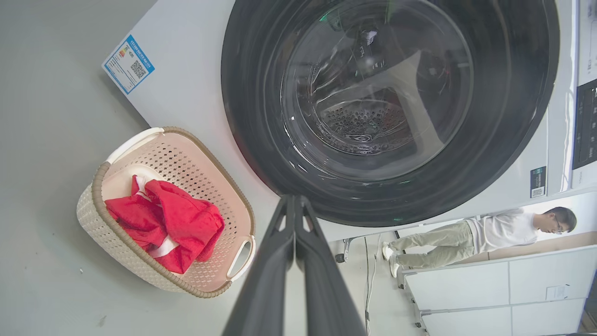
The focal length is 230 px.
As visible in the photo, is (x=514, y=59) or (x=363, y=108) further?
(x=363, y=108)

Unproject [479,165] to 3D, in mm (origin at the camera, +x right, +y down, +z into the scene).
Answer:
(272, 2, 338)

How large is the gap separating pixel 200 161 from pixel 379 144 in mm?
346

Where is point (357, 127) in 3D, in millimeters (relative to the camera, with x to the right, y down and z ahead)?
(107, -66, 418)

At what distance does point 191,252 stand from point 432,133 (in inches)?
17.39

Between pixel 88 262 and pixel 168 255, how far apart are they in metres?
0.122

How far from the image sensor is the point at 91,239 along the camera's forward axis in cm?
34.7

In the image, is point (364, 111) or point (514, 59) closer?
point (514, 59)

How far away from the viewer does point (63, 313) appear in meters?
0.291

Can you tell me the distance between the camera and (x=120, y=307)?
0.352m

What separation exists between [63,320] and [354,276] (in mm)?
1375

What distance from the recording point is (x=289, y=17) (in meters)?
0.308

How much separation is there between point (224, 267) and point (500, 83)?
0.521 metres

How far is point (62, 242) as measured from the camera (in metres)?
0.317

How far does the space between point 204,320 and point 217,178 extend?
0.301m

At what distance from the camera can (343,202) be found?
1.384ft

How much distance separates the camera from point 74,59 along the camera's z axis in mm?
405

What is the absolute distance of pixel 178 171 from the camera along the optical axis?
1.512ft

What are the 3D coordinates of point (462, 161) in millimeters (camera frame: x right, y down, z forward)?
(255, -4, 351)

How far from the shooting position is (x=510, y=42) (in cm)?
26.4
